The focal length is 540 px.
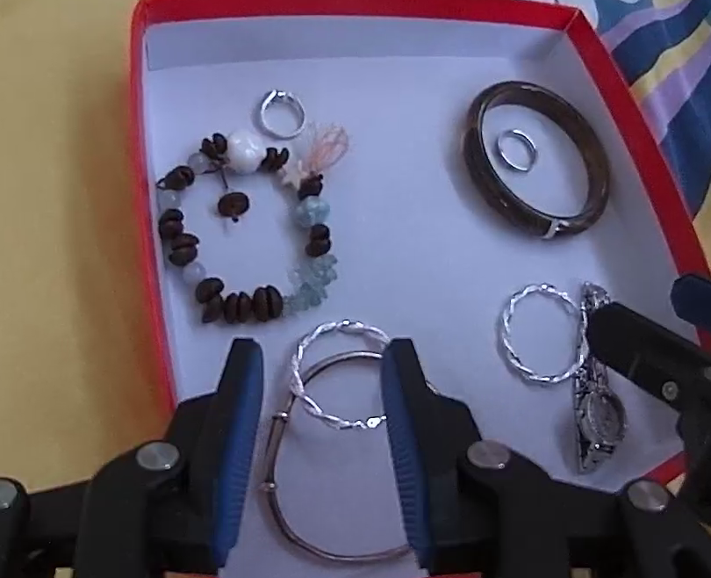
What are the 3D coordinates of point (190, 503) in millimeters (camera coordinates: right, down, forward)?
(-25, 34, 76)

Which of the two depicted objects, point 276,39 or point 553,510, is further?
point 276,39

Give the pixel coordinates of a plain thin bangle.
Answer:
(322, 509)

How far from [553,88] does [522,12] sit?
1.75 inches

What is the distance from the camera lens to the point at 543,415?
0.630 ft

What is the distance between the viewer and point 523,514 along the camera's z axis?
70 millimetres

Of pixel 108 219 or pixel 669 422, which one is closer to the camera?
pixel 108 219

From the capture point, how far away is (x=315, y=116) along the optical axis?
0.672 feet

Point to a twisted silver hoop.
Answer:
(344,378)

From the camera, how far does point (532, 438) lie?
188mm

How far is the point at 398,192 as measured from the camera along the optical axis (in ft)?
0.672

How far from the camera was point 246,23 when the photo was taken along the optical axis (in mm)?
184

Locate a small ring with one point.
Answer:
(283, 112)

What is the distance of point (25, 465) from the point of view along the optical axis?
0.138 meters

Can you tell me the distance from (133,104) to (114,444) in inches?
4.12

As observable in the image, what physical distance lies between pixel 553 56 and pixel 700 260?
12.6 centimetres

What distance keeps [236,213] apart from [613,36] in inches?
9.92

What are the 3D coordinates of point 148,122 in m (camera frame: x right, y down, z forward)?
(-0.075, -0.059, 0.179)

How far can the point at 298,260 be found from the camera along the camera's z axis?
0.606ft

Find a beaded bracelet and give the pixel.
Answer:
[243,228]

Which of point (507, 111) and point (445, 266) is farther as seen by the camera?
point (507, 111)
